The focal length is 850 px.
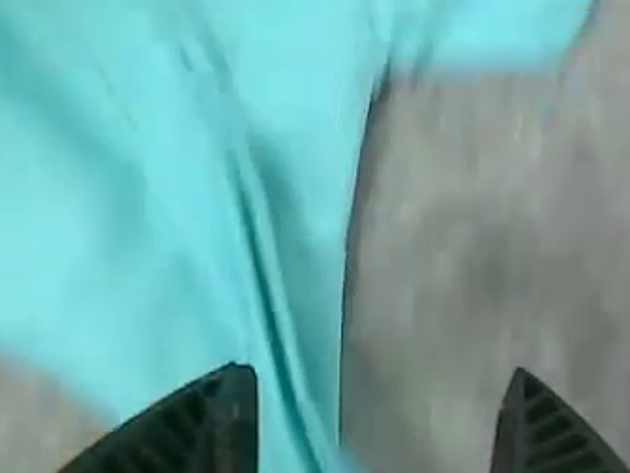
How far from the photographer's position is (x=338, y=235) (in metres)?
0.212

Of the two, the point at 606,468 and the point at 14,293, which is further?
the point at 14,293

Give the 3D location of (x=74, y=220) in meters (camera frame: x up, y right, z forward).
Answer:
(0.004, -0.059, 0.207)

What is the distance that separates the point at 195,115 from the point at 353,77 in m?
0.039

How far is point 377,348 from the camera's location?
0.728ft

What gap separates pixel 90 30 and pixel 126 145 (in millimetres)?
28

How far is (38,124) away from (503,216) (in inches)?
4.63

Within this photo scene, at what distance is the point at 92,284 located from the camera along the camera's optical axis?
0.694 ft

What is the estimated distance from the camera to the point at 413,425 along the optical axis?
0.745ft

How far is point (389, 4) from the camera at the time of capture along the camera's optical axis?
8.02 inches

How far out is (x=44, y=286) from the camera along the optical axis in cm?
21.0

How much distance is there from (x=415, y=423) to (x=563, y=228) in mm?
64

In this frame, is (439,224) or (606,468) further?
(439,224)

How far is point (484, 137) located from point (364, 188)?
3.2 centimetres

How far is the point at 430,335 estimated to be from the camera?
0.731 feet

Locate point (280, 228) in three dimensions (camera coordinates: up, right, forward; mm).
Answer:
(2, -9, 211)

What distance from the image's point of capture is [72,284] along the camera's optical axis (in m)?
0.211

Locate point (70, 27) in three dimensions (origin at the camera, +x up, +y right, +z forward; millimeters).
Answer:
(49, -58, 200)

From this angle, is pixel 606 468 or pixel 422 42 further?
pixel 422 42

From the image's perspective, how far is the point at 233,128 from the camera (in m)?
0.205

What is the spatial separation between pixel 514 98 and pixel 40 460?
15.2 cm
